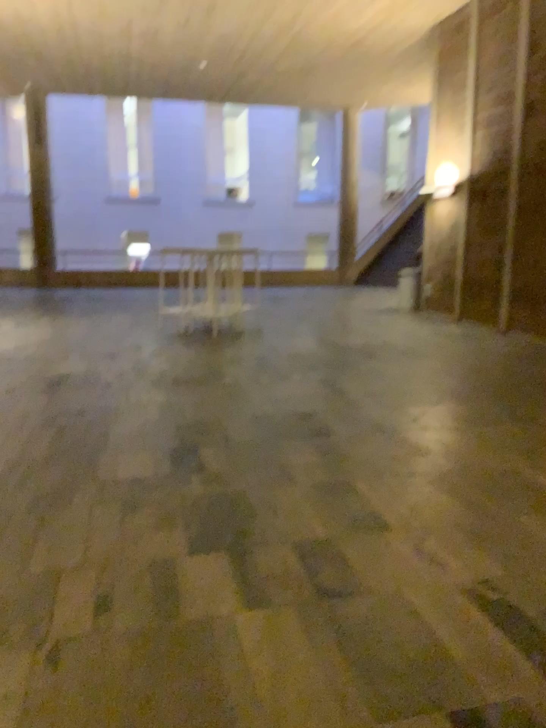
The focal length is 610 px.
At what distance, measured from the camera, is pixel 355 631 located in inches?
84.3

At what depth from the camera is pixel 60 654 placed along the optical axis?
202 centimetres

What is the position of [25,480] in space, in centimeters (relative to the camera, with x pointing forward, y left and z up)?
(350, 141, -71)

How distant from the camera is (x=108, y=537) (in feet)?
9.28

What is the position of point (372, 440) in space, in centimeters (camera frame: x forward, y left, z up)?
(421, -69, -58)

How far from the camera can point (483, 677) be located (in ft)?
6.24

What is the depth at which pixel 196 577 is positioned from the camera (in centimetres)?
249

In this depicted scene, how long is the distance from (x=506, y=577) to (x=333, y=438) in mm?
1872

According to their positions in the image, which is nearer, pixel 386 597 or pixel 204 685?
pixel 204 685

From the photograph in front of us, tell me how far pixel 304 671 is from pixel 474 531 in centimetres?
132

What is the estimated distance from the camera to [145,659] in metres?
1.99

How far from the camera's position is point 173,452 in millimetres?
3975

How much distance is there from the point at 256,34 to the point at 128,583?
3.46 meters

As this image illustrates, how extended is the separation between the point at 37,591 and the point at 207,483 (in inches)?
48.4

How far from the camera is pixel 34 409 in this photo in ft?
15.8

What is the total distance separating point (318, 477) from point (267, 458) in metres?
0.45

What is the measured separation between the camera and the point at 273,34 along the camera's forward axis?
4055 millimetres

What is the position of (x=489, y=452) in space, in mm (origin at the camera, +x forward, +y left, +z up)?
(3998, -1421, -629)

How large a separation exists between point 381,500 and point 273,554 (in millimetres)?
827
